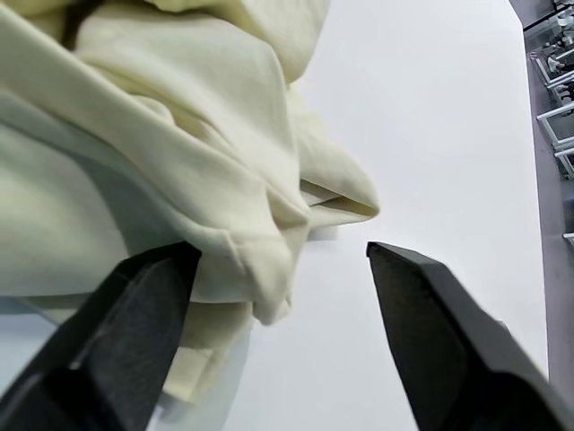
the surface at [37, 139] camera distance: 3.0in.
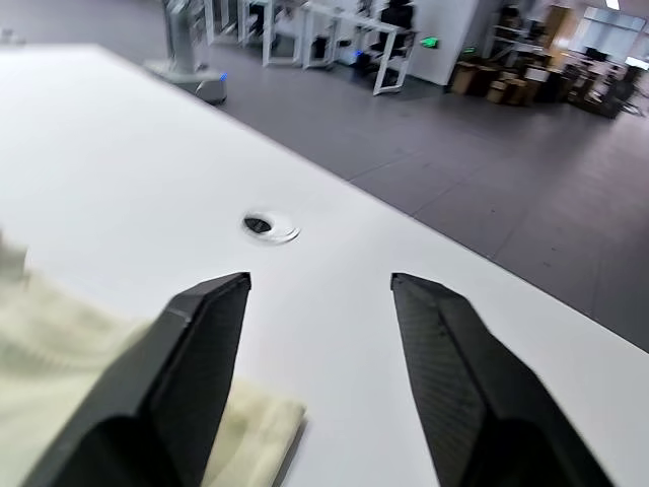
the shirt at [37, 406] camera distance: 5.7in.
